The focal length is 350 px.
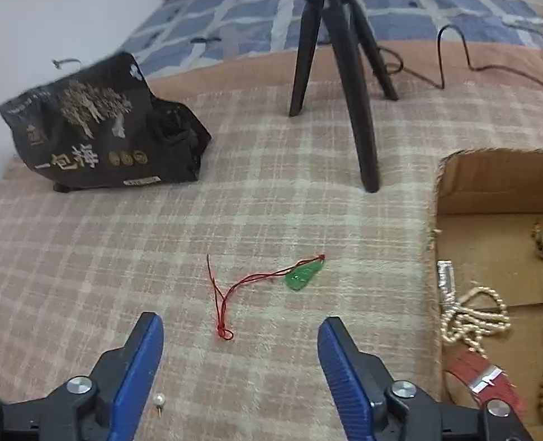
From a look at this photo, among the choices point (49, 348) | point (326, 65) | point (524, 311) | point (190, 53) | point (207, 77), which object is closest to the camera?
point (524, 311)

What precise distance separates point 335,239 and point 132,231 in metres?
0.20

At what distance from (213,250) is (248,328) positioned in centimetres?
7.7

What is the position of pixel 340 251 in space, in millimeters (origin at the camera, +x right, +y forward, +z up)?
(53, 258, -23)

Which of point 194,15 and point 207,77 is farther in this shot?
point 194,15

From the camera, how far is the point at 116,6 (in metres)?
0.73

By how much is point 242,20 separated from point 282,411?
0.66 meters

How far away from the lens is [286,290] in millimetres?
251

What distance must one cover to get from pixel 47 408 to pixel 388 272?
0.741 ft

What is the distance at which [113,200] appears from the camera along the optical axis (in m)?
0.36

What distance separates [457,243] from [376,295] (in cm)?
7.3

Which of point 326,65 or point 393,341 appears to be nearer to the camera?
point 393,341

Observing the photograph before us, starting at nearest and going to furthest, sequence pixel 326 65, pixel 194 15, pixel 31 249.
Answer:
pixel 31 249
pixel 326 65
pixel 194 15

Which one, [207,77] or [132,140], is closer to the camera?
[132,140]

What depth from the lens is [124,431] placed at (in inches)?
2.61

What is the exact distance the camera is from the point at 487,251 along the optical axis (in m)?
0.22

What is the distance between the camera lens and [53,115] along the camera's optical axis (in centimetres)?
30.6

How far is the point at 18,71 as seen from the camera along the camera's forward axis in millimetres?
494

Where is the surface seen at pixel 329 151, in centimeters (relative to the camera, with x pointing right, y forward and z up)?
(5.6, 32.3, 6.6)

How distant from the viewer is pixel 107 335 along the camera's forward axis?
261 mm

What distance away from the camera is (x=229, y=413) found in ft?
0.67

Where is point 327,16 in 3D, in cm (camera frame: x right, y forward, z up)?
(4.6, 22.4, 15.3)

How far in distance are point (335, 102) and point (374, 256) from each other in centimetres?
19.6
